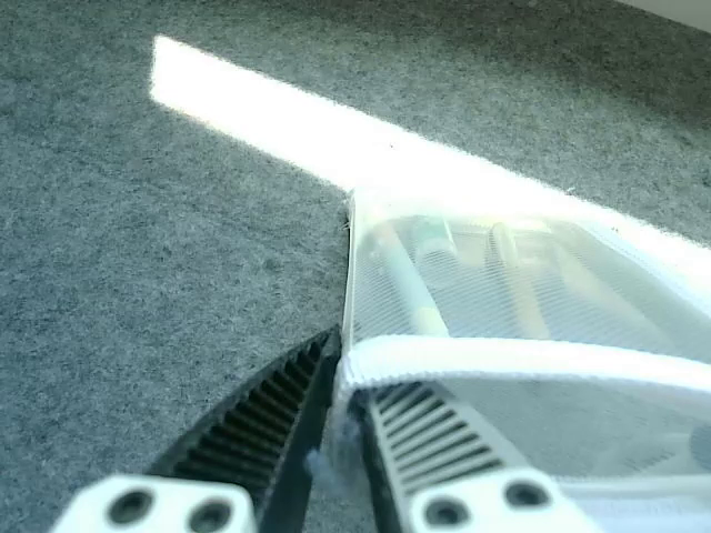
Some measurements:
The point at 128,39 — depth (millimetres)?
Around 342 millimetres.
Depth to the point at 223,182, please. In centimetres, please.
30.0 centimetres, roughly.
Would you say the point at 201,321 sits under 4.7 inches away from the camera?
No.
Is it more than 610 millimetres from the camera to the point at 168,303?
No.
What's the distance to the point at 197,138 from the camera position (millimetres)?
The point at 197,138 sits about 312 millimetres away.
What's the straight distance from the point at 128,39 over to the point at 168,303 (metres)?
Just about 0.197 metres.
